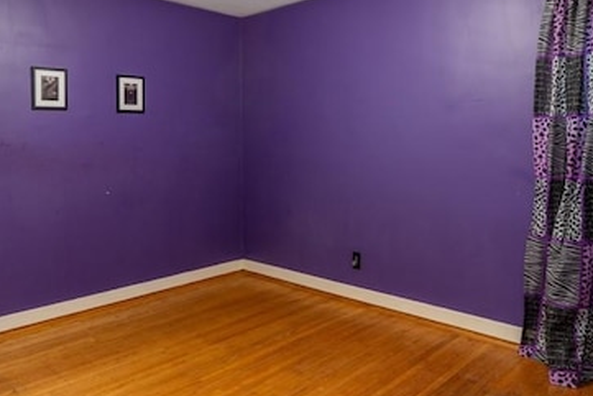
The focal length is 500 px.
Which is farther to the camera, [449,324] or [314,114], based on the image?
[314,114]

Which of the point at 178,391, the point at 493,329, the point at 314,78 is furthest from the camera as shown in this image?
the point at 314,78

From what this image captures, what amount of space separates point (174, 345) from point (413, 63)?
253 cm

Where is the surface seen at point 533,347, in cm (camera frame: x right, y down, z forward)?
(139, 87, 305)

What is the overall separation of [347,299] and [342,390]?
57.5 inches

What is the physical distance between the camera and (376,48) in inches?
147

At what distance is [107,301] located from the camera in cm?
390

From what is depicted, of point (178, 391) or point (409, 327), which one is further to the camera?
point (409, 327)

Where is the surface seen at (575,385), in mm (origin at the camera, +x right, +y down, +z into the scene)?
(1448, 966, 2723)

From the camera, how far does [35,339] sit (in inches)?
128

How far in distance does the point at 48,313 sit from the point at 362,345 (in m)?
2.23

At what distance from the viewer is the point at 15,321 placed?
3399 millimetres

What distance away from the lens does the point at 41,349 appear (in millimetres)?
3092

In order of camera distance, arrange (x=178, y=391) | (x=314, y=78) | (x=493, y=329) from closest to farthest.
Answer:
(x=178, y=391) → (x=493, y=329) → (x=314, y=78)

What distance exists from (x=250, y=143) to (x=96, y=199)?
1589 mm

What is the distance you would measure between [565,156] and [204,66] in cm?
303

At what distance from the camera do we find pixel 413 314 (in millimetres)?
3721

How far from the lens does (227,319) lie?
143 inches

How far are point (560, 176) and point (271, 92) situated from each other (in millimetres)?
2552

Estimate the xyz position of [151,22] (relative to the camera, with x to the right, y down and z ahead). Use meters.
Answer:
(-1.22, -1.49, 4.04)

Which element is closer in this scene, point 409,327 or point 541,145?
point 541,145

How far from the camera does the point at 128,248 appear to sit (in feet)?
13.2

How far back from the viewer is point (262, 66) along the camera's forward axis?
4.61 metres
